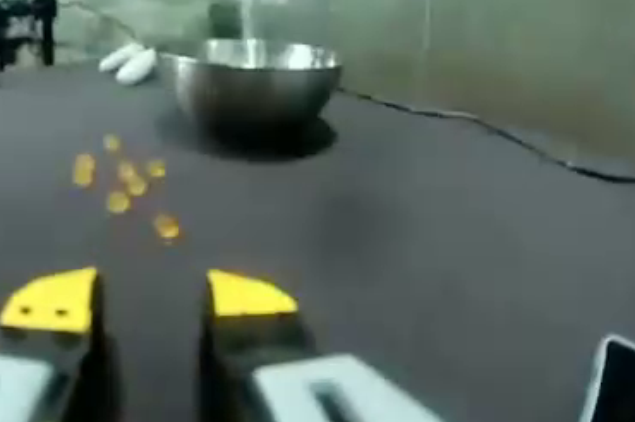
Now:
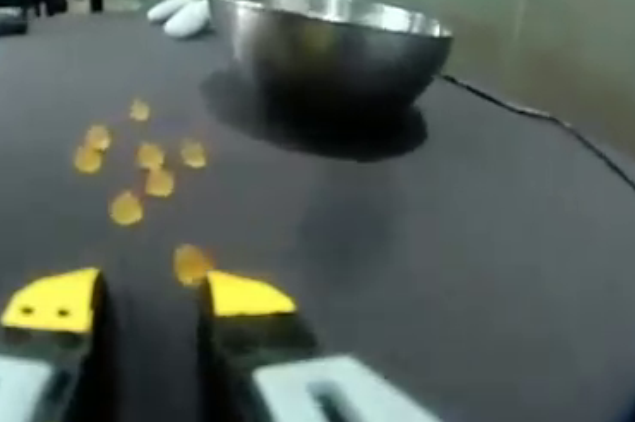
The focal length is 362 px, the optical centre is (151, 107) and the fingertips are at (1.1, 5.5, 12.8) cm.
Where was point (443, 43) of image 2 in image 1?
[336, 73]
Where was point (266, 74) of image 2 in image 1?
[204, 109]
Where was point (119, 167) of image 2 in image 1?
[105, 181]
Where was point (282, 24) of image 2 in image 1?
[212, 73]
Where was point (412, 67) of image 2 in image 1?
[314, 95]
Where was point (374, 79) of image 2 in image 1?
[283, 106]
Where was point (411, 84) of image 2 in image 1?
[313, 108]
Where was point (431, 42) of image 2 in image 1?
[328, 72]
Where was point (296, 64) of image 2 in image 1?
[224, 100]
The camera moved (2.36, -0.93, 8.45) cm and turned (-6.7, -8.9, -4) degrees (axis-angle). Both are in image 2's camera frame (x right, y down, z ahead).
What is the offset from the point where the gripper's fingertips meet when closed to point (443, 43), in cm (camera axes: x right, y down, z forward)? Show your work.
Match in image 1: (336, 73)
Lens distortion: too large to triangulate
Depth by eye: about 16.6 cm
Right of the camera: about 17.9 cm
Down from the camera: about -3.9 cm
From the fingertips = (right, down, depth) - fingertips = (17.9, -3.9, 16.6) - (1.1, 5.5, 12.8) = (16.8, -9.4, 3.8) cm
Between the fingers? no
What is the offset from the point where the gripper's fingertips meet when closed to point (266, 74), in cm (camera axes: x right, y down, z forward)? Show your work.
Match in image 1: (204, 109)
Lens distortion: small
Without the rotation = (204, 109) rotated by (6.7, 8.9, 4) degrees = (265, 72)
Shift in y = 72 - 74 = -2 px, too small to triangulate
Depth by eye: about 22.6 cm
Right of the camera: about 7.5 cm
Down from the camera: about -2.1 cm
From the fingertips = (right, down, depth) - fingertips = (7.5, -2.1, 22.6) - (1.1, 5.5, 12.8) = (6.4, -7.6, 9.8) cm
Between the fingers? no
